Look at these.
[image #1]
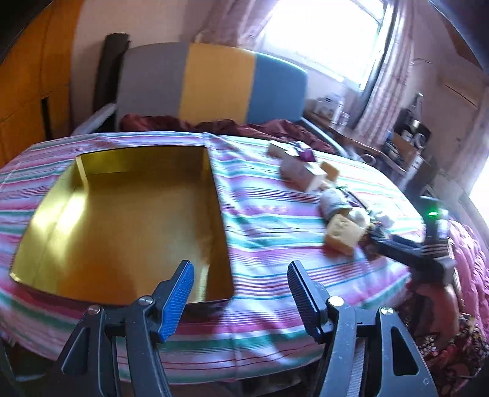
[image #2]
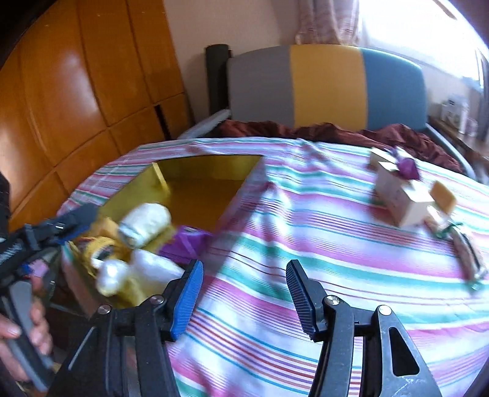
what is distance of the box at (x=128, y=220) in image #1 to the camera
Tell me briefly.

Close to 0.239 m.

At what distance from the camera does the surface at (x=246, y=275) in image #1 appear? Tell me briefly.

0.218 m, roughly.

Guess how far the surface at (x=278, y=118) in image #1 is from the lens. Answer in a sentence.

That's 1.028 m.

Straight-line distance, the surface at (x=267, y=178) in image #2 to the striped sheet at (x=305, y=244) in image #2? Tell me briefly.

Roughly 0.131 m in a straight line.

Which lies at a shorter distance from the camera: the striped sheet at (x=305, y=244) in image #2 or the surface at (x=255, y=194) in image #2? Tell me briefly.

The striped sheet at (x=305, y=244) in image #2, it seems.

